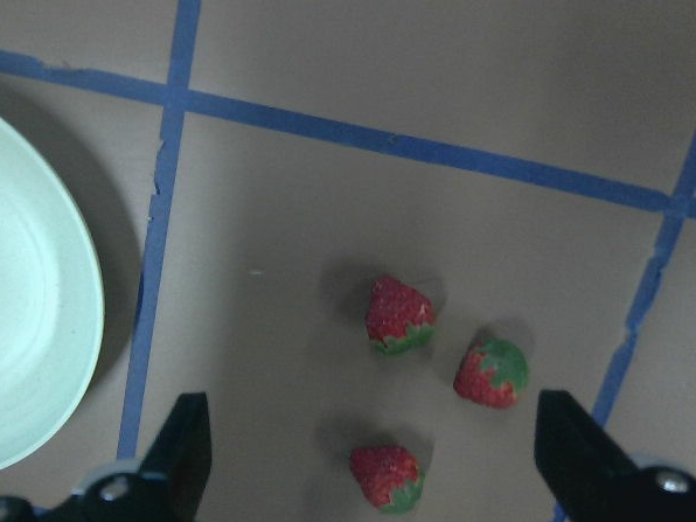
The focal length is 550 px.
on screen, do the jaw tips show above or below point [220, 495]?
above
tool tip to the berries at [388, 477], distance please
11.9 centimeters
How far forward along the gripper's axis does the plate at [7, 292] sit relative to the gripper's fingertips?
10.7 centimeters
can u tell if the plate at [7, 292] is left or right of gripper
left
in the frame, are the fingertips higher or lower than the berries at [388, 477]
higher
